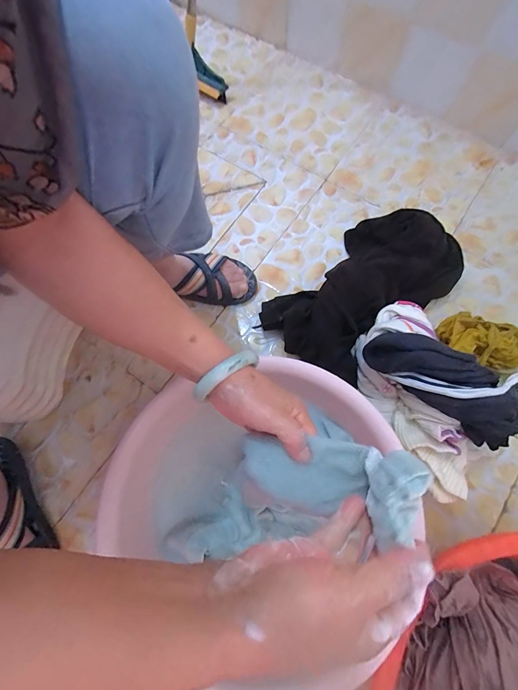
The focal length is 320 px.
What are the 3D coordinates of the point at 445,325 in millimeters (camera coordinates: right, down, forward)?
(331, -32, 571)

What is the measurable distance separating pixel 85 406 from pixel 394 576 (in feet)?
1.87

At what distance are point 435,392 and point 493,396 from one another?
65mm

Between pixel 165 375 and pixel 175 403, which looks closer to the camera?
pixel 175 403

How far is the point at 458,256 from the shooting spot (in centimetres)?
62.7

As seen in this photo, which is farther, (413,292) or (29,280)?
(413,292)

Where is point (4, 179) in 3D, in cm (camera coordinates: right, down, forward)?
(-15.6, -10.1, 20.1)

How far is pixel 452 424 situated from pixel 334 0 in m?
0.91

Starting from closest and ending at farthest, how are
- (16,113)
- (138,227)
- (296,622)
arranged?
(296,622)
(16,113)
(138,227)

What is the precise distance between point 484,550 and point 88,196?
1.874 feet

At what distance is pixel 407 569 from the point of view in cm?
18.3

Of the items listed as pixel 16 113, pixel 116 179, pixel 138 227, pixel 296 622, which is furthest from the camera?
pixel 138 227

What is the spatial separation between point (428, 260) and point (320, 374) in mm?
320

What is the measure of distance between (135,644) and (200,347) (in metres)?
0.21

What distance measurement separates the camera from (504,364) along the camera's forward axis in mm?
528

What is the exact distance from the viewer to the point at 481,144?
2.519 feet

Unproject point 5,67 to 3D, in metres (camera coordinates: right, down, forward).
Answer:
(-0.128, -0.139, 0.167)

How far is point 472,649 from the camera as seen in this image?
1.097 ft

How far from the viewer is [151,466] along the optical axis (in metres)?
0.46

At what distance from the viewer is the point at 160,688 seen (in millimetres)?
151

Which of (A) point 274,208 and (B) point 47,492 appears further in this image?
(A) point 274,208

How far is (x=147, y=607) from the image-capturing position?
0.561ft

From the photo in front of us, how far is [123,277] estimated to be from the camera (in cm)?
28.3
